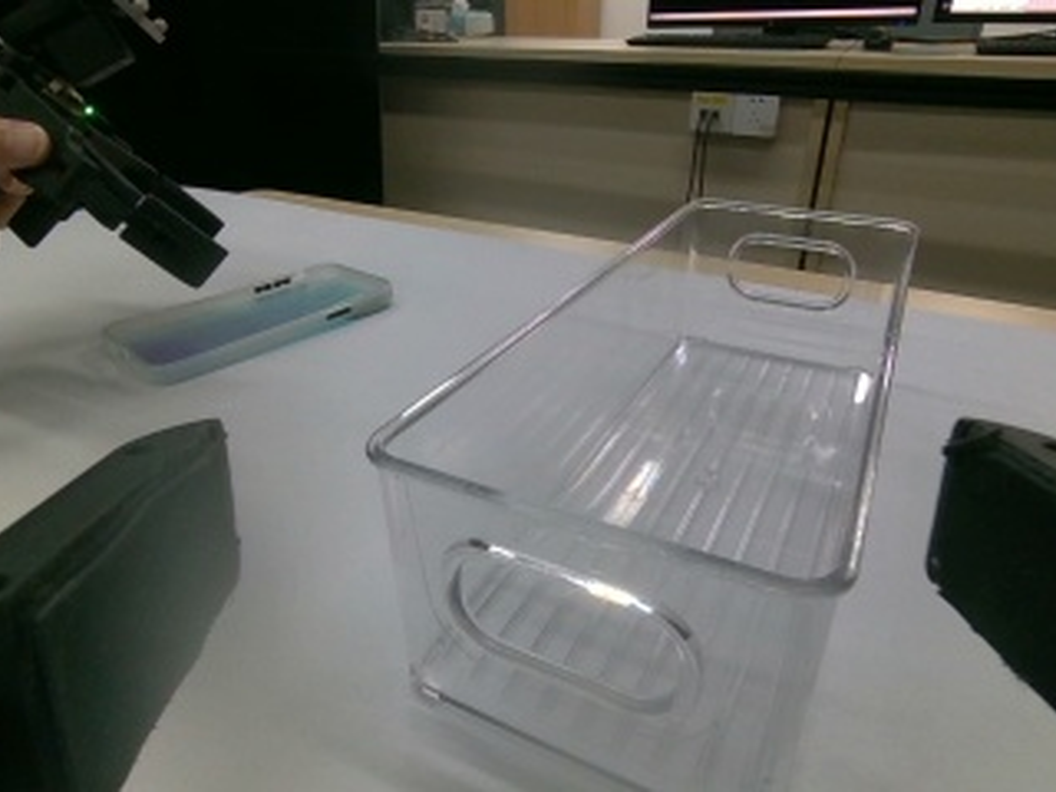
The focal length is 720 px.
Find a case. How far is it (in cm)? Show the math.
Position in the image: (252, 315)
Opposite edges: (126, 356), (391, 285)
Apparent span = sqrt((391 - 126)**2 + (356 - 285)**2) = 274 px
Real span ~ 14.4 cm
Depth = focal length * real span / apparent span = 720 * 14.4 / 274 = 37.8 cm
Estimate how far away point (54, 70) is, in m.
0.311
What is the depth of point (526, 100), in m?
1.568
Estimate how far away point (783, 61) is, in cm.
102.5
